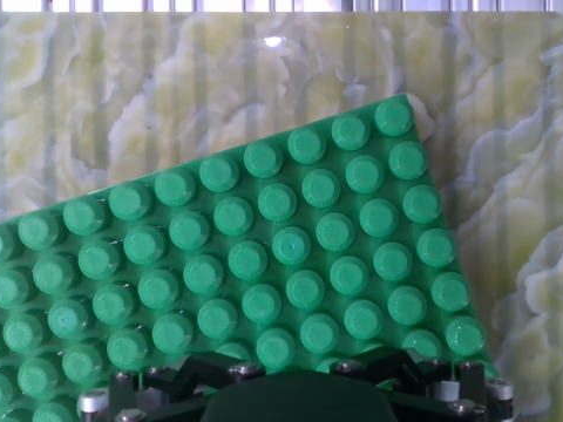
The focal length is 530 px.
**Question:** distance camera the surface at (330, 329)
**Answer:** That's 14.1 inches.

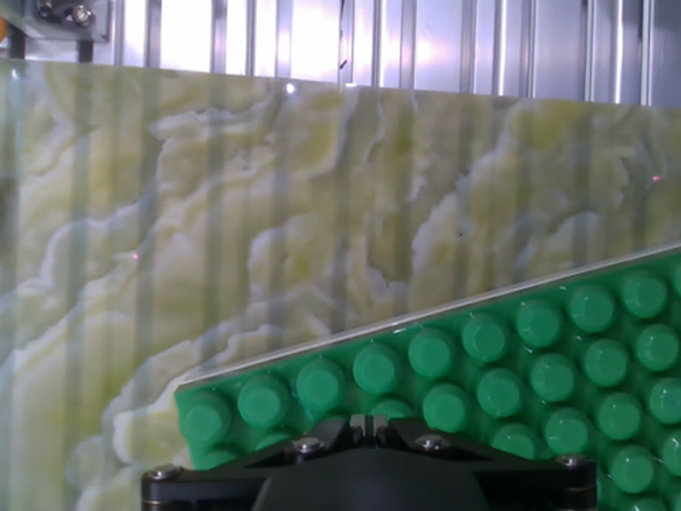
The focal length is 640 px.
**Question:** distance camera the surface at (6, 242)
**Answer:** That's 15.8 inches.

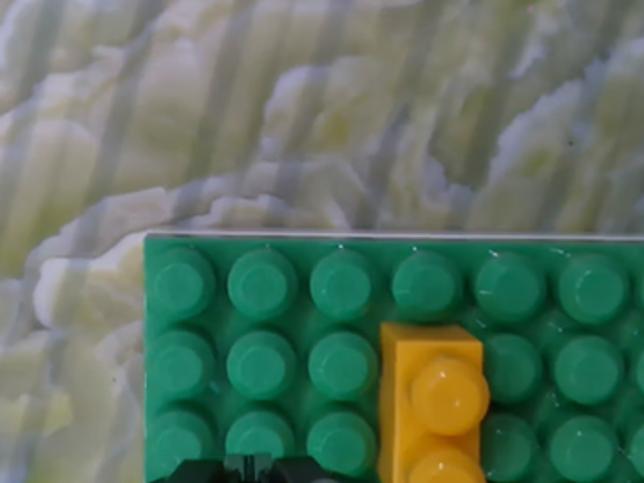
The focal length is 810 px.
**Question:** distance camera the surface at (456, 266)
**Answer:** That's 12.5 inches.

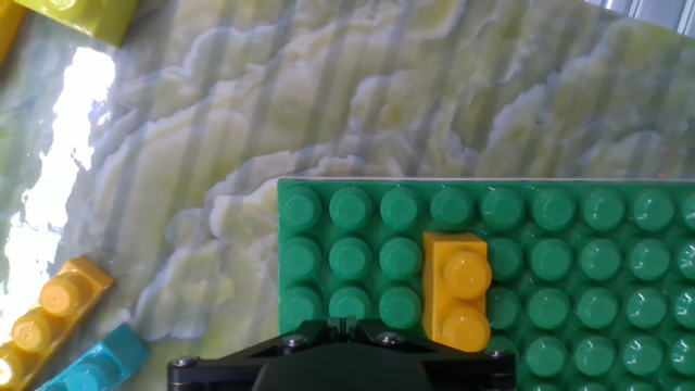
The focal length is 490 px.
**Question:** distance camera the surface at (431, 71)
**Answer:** That's 14.1 inches.

